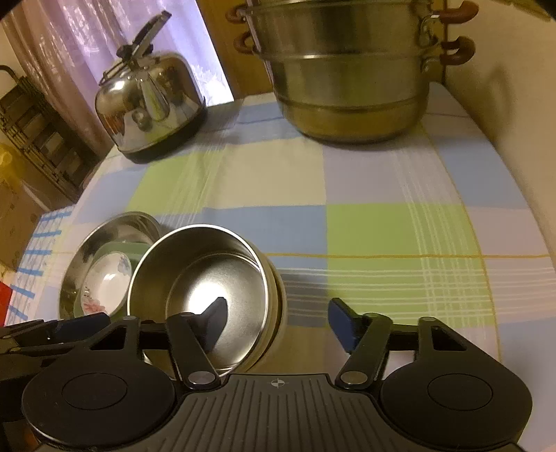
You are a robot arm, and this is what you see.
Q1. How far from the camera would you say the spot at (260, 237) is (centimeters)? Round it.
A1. ~30 centimeters

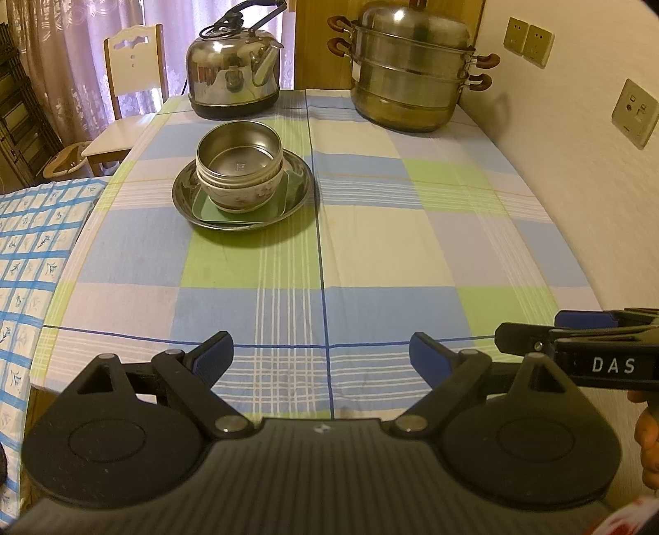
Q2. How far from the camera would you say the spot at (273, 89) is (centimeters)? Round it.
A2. ~62 centimeters

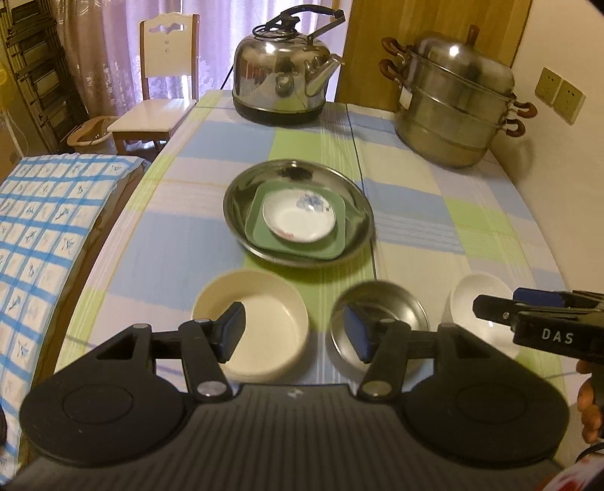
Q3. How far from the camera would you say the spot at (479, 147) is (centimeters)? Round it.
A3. ~50 centimeters

